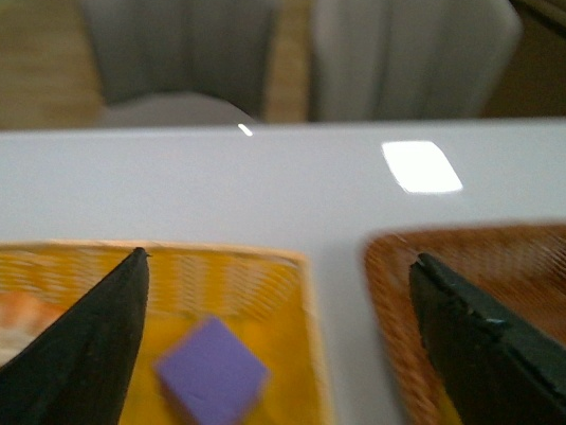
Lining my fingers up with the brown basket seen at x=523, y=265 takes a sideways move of 10.8 inches to the right.
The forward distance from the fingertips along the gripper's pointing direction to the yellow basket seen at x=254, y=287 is 7.5 inches.
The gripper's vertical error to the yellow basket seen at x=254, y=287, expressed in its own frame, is 7.7 inches down.
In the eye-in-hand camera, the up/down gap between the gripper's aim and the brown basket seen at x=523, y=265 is 8.4 inches down.
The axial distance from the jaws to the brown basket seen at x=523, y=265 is 9.3 inches.
